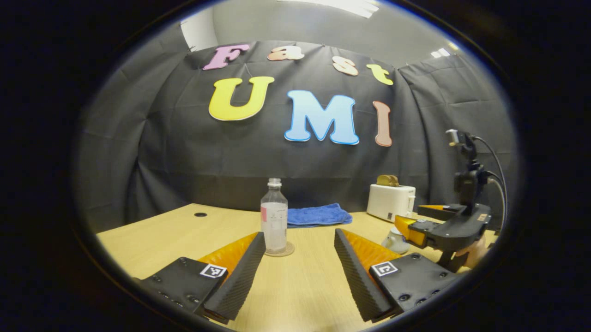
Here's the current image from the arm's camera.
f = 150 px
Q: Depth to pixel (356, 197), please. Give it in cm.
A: 71.9
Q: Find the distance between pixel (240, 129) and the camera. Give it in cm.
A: 65.7
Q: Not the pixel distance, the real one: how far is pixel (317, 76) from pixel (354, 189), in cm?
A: 78.5
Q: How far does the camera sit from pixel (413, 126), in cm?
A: 75.0
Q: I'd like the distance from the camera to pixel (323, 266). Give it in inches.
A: 10.5
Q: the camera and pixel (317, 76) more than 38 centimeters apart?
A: Yep.
